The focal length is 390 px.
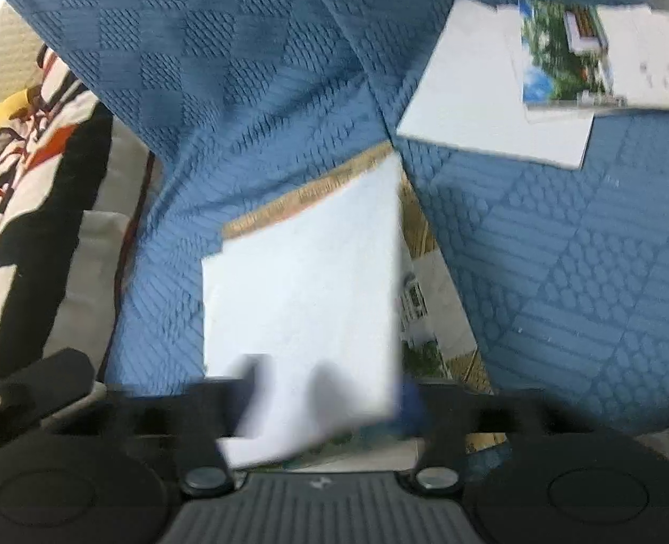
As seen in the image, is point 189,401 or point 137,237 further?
point 137,237

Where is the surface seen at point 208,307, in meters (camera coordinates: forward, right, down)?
(0.309, -0.101, 0.028)

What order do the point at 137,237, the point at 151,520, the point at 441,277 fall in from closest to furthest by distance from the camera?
the point at 151,520
the point at 441,277
the point at 137,237

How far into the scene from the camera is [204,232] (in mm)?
441

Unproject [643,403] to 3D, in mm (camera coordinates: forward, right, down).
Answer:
(165, 175, 74)

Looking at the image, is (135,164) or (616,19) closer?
(616,19)

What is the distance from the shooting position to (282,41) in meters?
0.402

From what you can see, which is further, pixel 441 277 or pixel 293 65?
pixel 293 65

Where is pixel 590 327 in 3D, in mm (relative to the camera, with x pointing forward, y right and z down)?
(203, 154, 33)

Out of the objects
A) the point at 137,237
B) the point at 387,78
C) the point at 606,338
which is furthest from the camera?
the point at 137,237

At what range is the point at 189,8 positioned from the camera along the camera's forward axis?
1.187 feet

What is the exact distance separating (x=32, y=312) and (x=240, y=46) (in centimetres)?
40.2

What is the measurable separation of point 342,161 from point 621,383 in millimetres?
297

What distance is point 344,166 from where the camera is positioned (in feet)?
1.178

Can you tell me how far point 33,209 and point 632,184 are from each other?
25.96 inches

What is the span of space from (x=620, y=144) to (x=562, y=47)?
0.133 meters

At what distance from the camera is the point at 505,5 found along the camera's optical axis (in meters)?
0.327

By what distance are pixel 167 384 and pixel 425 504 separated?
36.8 centimetres

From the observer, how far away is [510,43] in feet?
1.052

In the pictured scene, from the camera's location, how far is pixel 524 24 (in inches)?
12.51

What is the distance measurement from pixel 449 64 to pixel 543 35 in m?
0.107

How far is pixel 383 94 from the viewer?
387 millimetres

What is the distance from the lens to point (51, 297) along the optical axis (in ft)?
1.288
